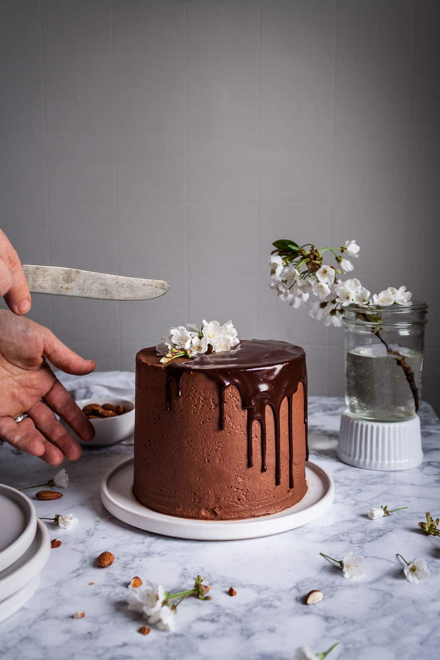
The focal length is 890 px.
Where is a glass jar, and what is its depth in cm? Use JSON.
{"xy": [384, 360], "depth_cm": 87.3}
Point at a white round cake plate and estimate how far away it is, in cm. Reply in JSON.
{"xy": [214, 527], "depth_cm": 73.2}
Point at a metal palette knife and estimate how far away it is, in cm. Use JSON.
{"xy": [91, 284], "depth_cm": 81.4}
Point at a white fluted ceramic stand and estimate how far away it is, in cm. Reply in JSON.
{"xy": [380, 443], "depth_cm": 88.0}
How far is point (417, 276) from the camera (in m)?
1.294
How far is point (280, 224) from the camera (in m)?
1.310
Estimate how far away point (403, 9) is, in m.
1.224
